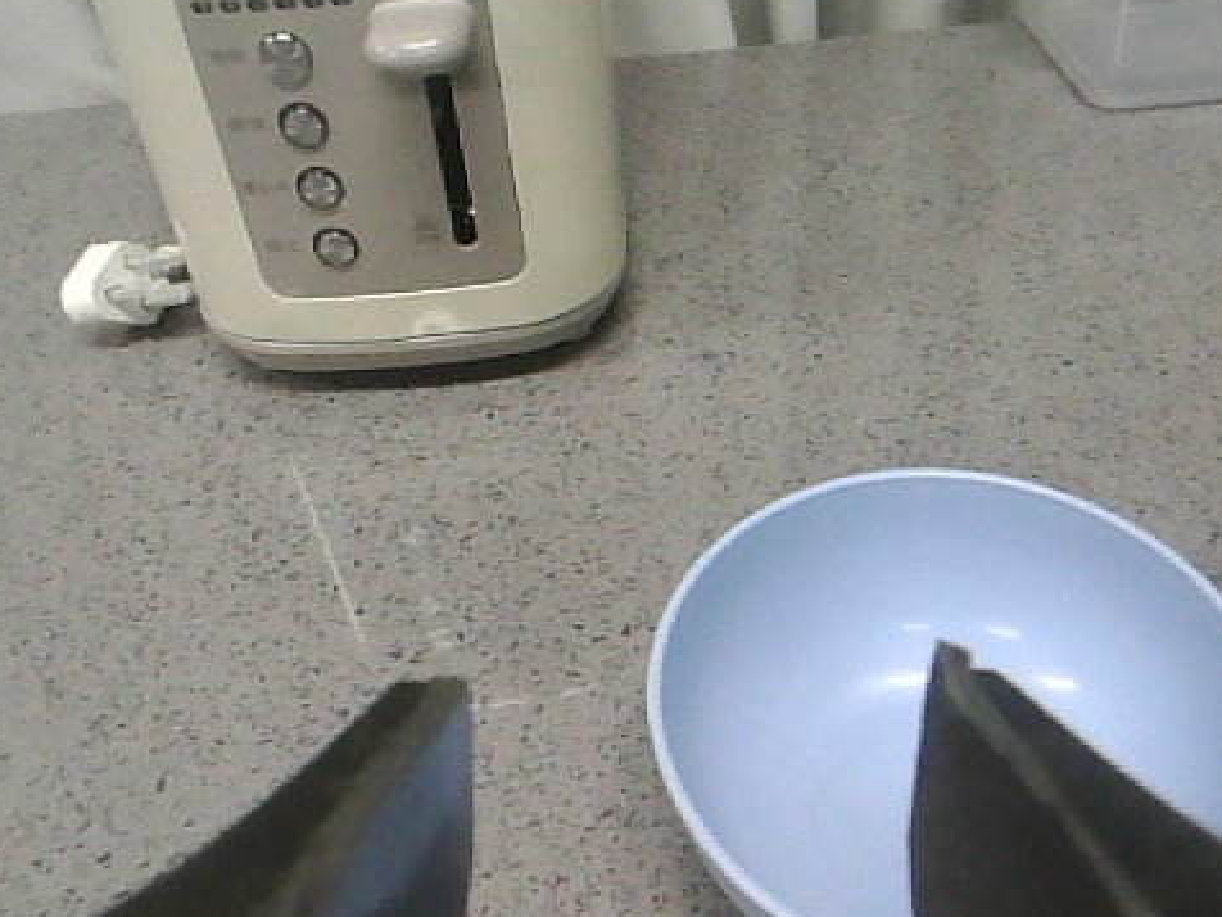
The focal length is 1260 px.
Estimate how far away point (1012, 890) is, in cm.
9.5
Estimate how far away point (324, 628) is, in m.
0.364
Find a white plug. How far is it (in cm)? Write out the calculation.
Position in the image: (121, 286)
Endpoints: (127, 242), (127, 324)
Apparent size = 324 − 242 = 82 px
Actual size ≈ 3.0 cm
Distance = focal length × actual size ÷ apparent size = 1260 × 3.0 ÷ 82 = 46.1 cm
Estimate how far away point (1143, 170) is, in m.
0.530
